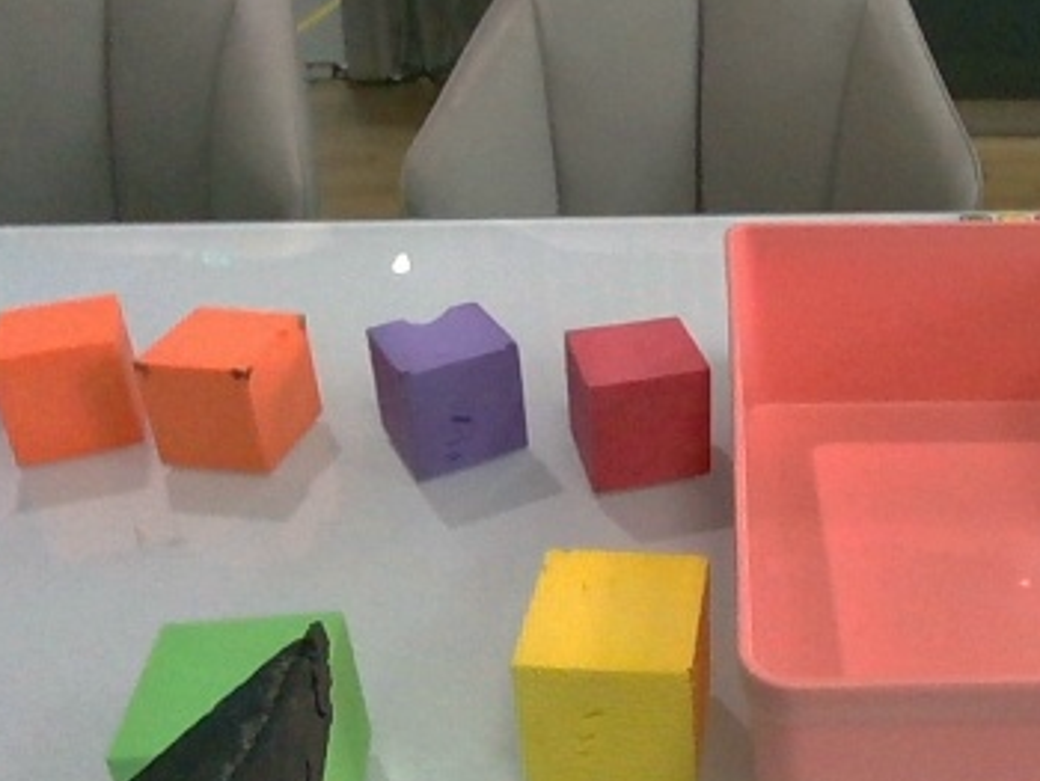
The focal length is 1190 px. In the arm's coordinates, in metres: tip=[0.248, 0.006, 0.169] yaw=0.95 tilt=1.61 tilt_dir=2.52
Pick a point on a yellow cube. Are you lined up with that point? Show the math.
Yellow cube: pixel (610, 648)
Going straight down, the gripper lands: below the picture
Error right in the picture ≈ -0.035 m
Error up in the picture ≈ 0.228 m
Picture right, in the arm's axes = (cos(yaw), sin(yaw)) = (cos(0.95), sin(0.95)) = (0.582, 0.813)
Picture up, in the arm's axes = (-sin(yaw), cos(yaw)) = (-0.813, 0.582)
Move = error right × picture right + error up × picture up = -0.035 × (0.582, 0.813) + 0.228 × (-0.813, 0.582) = (-0.206, 0.104) m
Target = tip + move = (0.248, 0.006) + (-0.206, 0.104) = (0.042, 0.110) m
Length of the move = √((-0.206)² + 0.104²) = 0.231 m
Lined up (within 0.02 m)? 0.231 ≥ 0.02, so no
